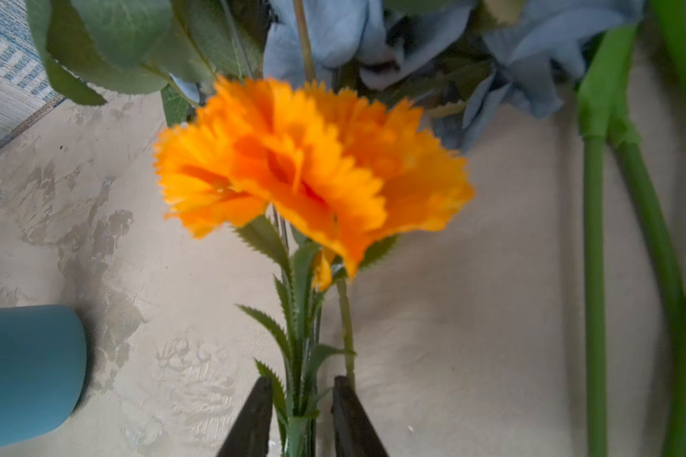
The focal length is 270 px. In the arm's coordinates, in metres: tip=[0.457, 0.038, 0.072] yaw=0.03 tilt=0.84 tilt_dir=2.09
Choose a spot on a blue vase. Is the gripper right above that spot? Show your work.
Blue vase: at (2, 361)
Going straight down, the gripper lands at: (308, 391)
Gap right in the picture ≈ -0.227 m
Gap up in the picture ≈ -0.003 m
Picture right, in the arm's axes = (cos(yaw), sin(yaw)) = (cos(0.03), sin(0.03)) = (1.000, 0.030)
Picture up, in the arm's axes = (-sin(yaw), cos(yaw)) = (-0.030, 1.000)
Move = gap right * picture right + gap up * picture up = -0.227 * (1.000, 0.030) + (-0.003) * (-0.030, 1.000) = (-0.227, -0.010) m
Goal = tip + move = (0.457, 0.038) + (-0.227, -0.010) = (0.230, 0.028) m
Distance to move = sqrt((-0.227)^2 + (-0.010)^2) = 0.227 m
Lined up (within 0.02 m)? 0.227 >= 0.02, so no
